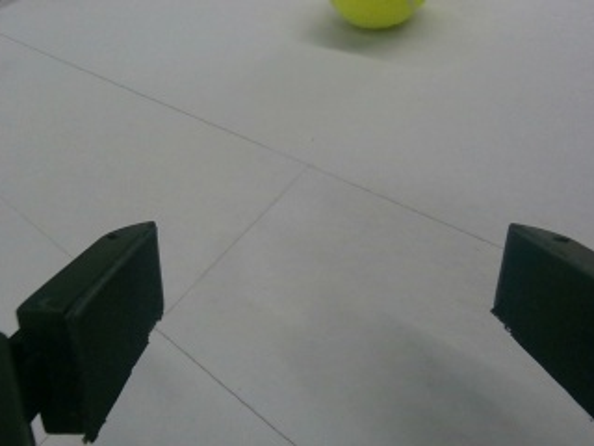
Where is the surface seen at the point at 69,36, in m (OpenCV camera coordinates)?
(-0.169, -0.139, 0.295)

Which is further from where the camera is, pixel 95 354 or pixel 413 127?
pixel 413 127

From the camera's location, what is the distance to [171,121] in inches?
8.51

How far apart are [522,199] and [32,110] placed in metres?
0.27

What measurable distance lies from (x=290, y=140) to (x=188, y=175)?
51 millimetres

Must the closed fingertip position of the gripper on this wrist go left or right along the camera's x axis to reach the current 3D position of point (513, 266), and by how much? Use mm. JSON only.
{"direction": "right", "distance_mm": 38}

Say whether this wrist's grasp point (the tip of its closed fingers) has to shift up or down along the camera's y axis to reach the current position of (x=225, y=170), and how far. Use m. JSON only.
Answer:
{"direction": "up", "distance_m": 0.031}

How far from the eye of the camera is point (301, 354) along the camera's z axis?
129 millimetres

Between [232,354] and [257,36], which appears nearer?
[232,354]

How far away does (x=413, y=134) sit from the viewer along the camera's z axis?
18.8 cm

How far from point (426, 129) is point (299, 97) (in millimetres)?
69

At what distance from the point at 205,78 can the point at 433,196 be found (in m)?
0.15

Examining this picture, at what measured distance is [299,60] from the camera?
239mm

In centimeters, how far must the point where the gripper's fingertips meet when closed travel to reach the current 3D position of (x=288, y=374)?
4.4

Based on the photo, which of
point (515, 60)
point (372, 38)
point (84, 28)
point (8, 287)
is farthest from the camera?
point (84, 28)

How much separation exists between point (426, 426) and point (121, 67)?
0.26 m

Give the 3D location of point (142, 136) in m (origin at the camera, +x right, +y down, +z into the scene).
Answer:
(-0.082, -0.045, 0.210)

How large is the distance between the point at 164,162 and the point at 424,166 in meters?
0.12

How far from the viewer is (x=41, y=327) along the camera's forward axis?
0.201ft

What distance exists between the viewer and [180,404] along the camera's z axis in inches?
4.86

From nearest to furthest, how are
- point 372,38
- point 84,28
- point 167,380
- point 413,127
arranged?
1. point 167,380
2. point 413,127
3. point 372,38
4. point 84,28

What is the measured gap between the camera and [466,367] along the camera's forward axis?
0.12 m

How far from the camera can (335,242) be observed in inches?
6.11

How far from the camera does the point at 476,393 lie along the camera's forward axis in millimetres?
116

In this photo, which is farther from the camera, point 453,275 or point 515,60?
point 515,60

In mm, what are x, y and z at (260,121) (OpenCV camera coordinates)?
(-19, -52, 207)

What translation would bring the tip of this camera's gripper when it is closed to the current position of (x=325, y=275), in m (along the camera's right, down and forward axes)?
(0.003, 0.013, 0.034)
